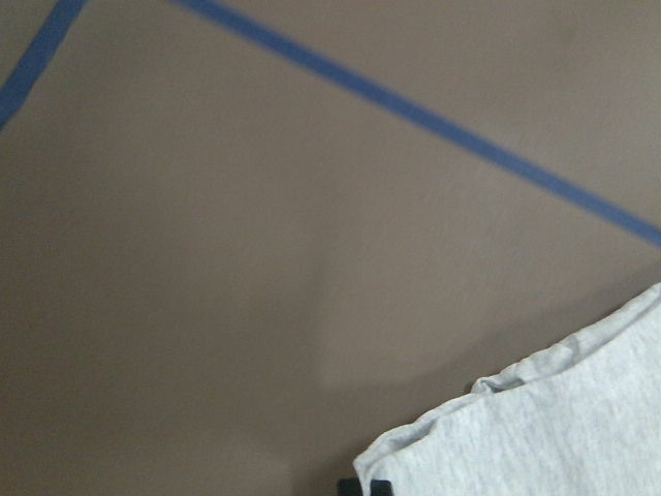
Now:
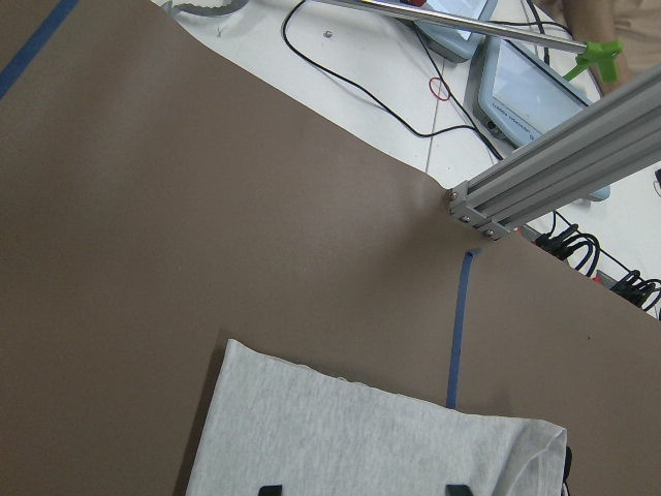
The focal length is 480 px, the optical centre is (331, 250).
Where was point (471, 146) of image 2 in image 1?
out of view
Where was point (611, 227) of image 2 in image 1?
out of view
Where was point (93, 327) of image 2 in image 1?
out of view
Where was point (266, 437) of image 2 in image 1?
out of view
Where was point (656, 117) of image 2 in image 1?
out of view
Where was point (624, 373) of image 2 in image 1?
out of view
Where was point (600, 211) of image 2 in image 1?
out of view
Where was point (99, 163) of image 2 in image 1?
out of view
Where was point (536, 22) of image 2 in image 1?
out of view
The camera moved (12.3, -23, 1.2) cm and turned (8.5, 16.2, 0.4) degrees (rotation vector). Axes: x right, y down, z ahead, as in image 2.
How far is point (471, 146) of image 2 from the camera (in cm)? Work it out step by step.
Match in image 1: out of view, so can't triangulate
Estimated depth ≈ 72.1 cm
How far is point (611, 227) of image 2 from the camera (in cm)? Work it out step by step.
Match in image 1: out of view, so can't triangulate
Estimated depth ≈ 83.5 cm
